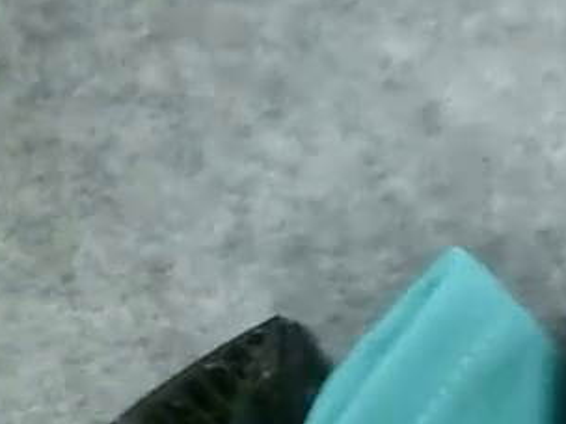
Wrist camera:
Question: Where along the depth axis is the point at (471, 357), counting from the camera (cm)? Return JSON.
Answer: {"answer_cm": 10.7}

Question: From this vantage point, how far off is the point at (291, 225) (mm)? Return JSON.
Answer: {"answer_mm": 118}

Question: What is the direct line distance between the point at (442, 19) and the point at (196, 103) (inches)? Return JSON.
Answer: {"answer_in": 1.3}

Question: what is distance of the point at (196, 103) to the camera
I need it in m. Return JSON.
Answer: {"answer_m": 0.115}

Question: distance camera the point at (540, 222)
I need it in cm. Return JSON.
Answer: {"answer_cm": 11.3}

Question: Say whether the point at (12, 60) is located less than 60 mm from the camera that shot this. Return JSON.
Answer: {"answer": false}

